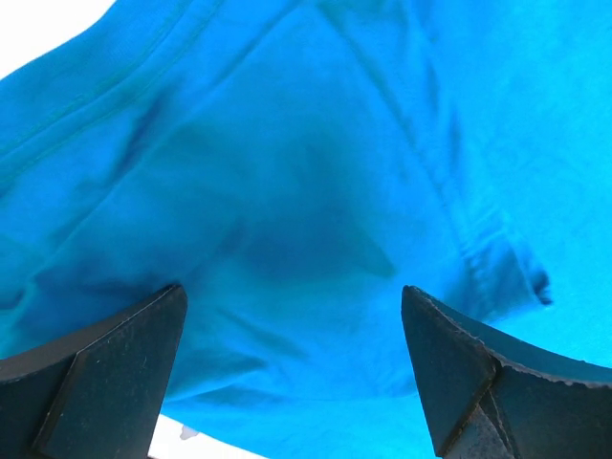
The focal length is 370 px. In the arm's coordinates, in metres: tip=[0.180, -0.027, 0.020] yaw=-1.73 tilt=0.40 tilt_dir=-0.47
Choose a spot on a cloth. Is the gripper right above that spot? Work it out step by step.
Cloth: at (294, 160)
Where the gripper would land: (289, 281)
Gap right in the image ≈ 0.003 m
Gap up in the image ≈ 0.051 m
Image right, in the arm's axes = (cos(yaw), sin(yaw)) = (cos(-1.73), sin(-1.73)) = (-0.159, -0.987)
Image up, in the arm's axes = (-sin(yaw), cos(yaw)) = (0.987, -0.159)
Move = gap right × image right + gap up × image up = 0.003 × (-0.159, -0.987) + 0.051 × (0.987, -0.159) = (0.050, -0.011) m
Target = tip + move = (0.180, -0.027) + (0.050, -0.011) = (0.230, -0.038) m
Distance to move = √(0.050² + (-0.011)²) = 0.051 m
Lined up (within 0.02 m)? 0.051 ≥ 0.02, so no
